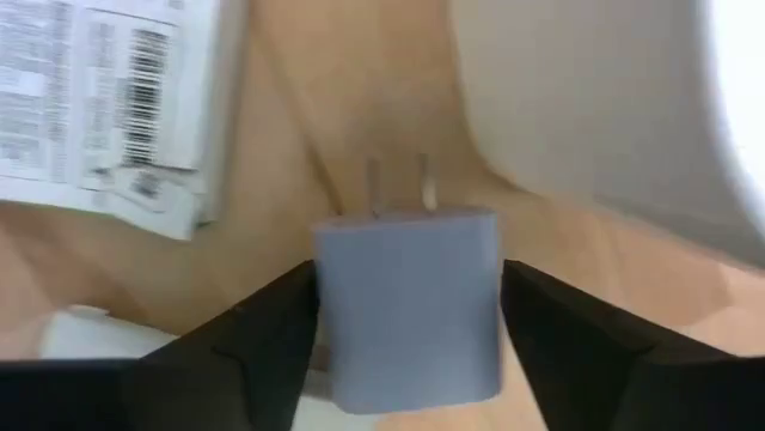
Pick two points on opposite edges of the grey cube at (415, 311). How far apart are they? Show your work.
True size ≈ 4.0 cm
Edges: (326, 320), (498, 303)
Apparent size = √((498 − 326)² + (320 − 303)²) = 173 px
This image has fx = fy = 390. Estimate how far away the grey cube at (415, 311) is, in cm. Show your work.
Depth = focal length × true size ÷ apparent size = 390 × 4.0 ÷ 173 = 9.0 cm
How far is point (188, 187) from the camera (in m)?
0.09
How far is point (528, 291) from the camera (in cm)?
9.1
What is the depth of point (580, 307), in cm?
7.7
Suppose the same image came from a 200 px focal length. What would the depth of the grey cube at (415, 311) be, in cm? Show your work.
Depth = focal length × true size ÷ apparent size = 200 × 4.0 ÷ 173 = 4.6 cm
